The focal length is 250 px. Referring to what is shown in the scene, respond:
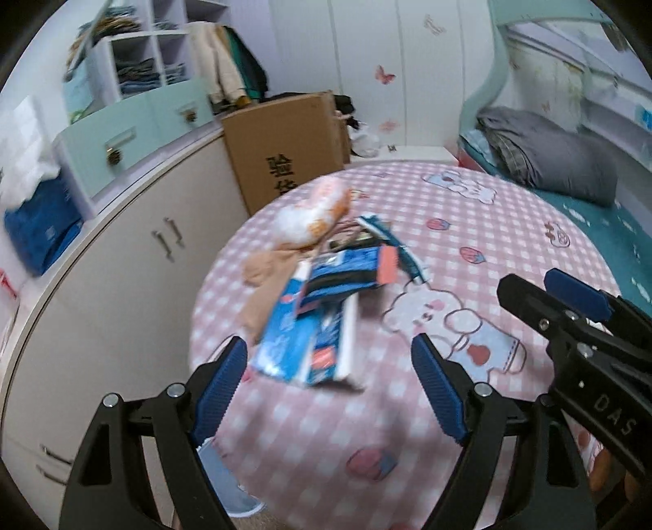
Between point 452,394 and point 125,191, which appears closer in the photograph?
point 452,394

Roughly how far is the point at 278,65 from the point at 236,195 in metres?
0.95

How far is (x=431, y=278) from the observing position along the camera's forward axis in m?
0.24

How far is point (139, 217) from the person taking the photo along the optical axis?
0.55m

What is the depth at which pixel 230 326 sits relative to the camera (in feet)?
0.76

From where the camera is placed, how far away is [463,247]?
26.3 centimetres

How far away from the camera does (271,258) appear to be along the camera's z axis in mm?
264

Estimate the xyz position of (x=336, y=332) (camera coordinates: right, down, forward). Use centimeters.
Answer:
(0.6, 4.1, 16.9)

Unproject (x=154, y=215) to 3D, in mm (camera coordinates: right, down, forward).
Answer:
(-520, -171, 607)

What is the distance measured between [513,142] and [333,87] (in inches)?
42.91

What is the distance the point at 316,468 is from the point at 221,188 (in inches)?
41.29

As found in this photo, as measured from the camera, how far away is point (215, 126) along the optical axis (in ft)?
3.17

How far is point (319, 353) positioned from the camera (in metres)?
0.17

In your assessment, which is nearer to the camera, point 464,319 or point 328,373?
point 328,373

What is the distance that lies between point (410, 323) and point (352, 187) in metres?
0.27

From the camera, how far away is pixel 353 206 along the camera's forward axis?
0.36 metres

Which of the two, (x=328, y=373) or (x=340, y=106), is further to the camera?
(x=340, y=106)

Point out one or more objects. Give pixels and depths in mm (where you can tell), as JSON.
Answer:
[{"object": "beige stocking", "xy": [264, 281], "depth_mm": 242}, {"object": "pink checked cloth", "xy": [469, 220], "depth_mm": 297}, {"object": "grey duvet", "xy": [550, 155]}, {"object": "blue bag", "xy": [40, 228]}, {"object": "cardboard box", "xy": [285, 143], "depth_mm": 906}]
